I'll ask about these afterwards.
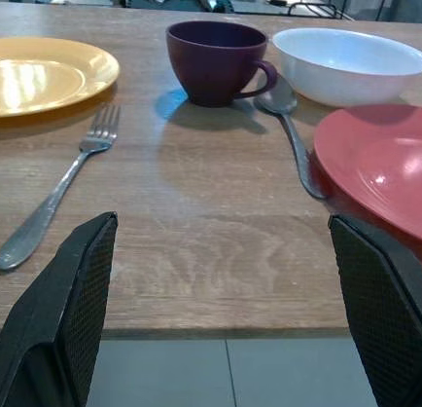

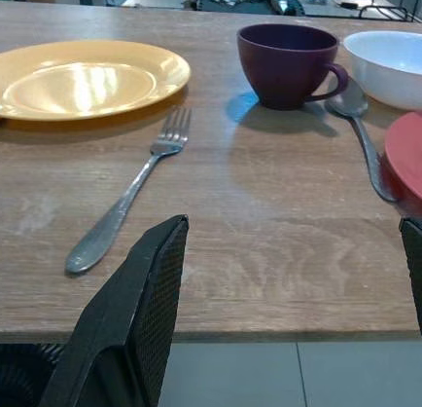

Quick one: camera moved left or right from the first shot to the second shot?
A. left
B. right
A
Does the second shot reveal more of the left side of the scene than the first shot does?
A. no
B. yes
B
